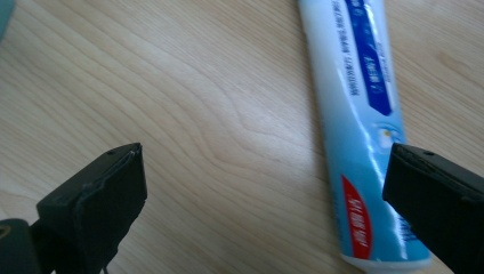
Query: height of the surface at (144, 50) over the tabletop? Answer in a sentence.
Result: It's 0 centimeters up.
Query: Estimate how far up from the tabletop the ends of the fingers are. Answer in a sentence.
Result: I'd estimate 4 centimeters.
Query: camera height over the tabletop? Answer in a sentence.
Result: It's 15 centimeters up.
